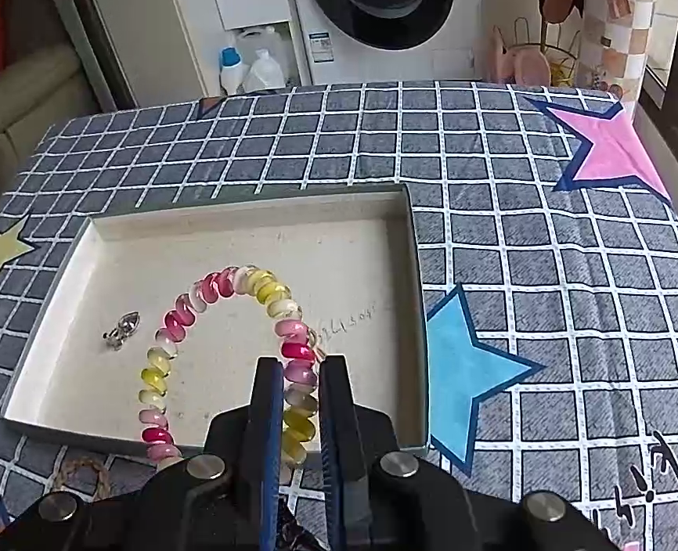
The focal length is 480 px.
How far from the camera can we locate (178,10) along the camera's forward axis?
3.582 ft

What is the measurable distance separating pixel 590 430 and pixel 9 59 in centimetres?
188.9

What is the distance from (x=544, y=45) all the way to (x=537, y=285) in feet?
4.159

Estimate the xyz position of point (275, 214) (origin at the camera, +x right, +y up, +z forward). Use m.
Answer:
(-0.052, 0.051, 0.394)

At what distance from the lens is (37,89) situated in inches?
42.42

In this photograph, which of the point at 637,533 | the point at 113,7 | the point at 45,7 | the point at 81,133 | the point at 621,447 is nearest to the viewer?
the point at 637,533

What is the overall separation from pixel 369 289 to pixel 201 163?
0.253 m

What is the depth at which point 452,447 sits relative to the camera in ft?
0.881

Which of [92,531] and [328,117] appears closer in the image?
[92,531]

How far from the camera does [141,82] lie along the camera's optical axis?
1.214 m

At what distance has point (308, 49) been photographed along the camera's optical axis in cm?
147.5

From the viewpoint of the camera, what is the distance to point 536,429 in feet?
0.874

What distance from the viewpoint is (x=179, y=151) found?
507 mm

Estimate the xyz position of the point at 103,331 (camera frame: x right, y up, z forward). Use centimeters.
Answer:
(-18.8, -4.7, 35.3)

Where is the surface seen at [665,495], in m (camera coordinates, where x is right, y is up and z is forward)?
(0.199, -0.134, 0.219)

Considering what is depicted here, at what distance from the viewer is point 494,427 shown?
0.273m

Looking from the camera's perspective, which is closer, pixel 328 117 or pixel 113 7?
pixel 328 117

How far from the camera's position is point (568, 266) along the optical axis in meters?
0.336

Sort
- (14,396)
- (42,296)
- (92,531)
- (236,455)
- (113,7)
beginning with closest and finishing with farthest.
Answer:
1. (92,531)
2. (236,455)
3. (14,396)
4. (42,296)
5. (113,7)

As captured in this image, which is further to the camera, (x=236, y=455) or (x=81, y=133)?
(x=81, y=133)

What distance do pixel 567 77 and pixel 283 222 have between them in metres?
1.139

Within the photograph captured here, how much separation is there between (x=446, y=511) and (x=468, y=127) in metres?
0.457

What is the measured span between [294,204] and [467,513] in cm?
34.0
